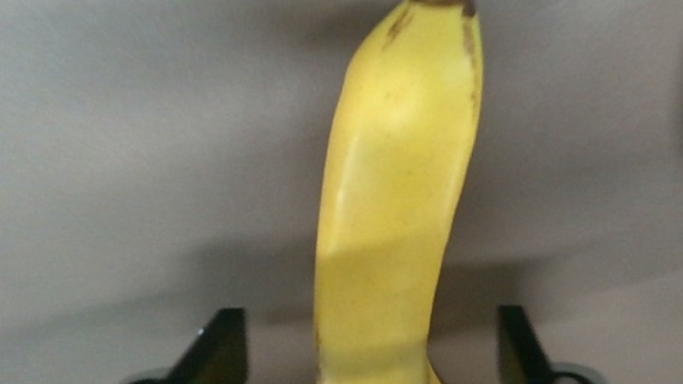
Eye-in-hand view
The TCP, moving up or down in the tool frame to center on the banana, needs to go 0.070 metres up.
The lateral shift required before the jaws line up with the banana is 0.011 metres to the right.
